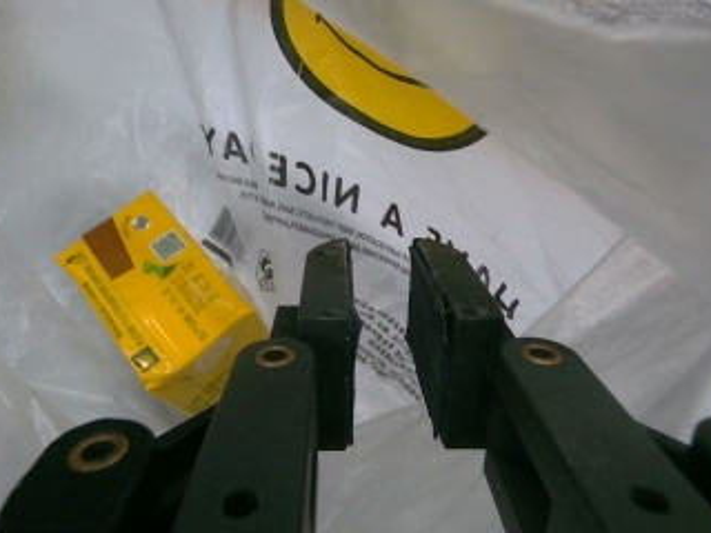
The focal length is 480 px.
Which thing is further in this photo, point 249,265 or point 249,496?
point 249,265

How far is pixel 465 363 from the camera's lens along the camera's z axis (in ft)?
0.26

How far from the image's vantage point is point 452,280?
3.57 inches

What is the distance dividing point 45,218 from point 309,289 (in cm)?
27.7

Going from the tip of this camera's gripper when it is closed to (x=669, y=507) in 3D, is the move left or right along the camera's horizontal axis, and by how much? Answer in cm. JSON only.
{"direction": "right", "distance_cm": 2.3}

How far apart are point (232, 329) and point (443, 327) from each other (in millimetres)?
88

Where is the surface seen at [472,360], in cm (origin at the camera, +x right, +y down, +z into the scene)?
(1.9, 1.5, 7.9)

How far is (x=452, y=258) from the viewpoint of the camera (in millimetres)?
103

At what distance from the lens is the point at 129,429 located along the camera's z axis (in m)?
0.06

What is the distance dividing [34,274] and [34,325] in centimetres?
3.4

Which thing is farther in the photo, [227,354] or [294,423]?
[227,354]

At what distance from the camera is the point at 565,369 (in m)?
0.07

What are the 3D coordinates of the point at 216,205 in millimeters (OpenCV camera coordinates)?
(-86, -38, 299)

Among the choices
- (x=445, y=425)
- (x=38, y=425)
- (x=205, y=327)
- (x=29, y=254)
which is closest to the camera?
(x=445, y=425)

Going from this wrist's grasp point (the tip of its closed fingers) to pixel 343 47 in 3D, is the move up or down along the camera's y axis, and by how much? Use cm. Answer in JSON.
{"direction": "up", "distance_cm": 9.3}

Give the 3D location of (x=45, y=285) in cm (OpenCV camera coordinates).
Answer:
(-18.1, 1.1, 27.9)

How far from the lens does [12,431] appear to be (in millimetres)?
240

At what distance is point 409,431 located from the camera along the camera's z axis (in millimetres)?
229

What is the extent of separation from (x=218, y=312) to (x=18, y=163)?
0.24 meters

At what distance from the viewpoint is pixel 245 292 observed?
0.882 ft

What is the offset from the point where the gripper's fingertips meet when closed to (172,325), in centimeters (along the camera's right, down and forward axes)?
(-6.5, 1.2, 3.7)

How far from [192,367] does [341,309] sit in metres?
0.09

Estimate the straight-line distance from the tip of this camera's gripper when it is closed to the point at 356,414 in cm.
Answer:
14.0

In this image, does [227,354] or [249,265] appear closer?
[227,354]

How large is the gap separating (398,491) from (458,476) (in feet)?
0.09

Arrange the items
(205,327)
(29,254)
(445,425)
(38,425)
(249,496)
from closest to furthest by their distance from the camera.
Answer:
(249,496) → (445,425) → (205,327) → (38,425) → (29,254)

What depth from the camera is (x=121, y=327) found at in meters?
0.15
